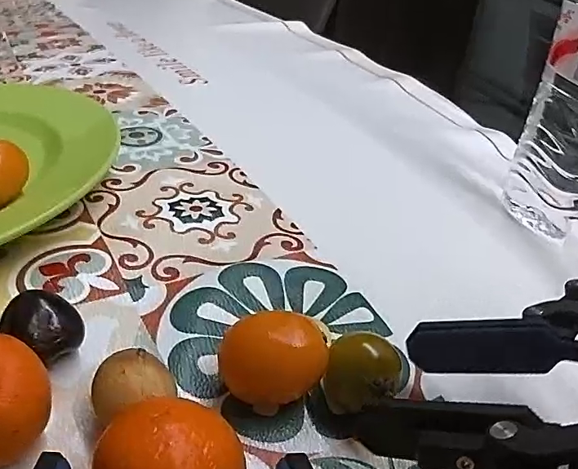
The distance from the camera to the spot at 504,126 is 139.4 cm.
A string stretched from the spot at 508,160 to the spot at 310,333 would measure 34.1 cm.
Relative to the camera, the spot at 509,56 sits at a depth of 135.4 cm.
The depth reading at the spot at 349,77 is 51.3 cm.
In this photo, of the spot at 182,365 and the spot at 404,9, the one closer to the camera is the spot at 182,365.
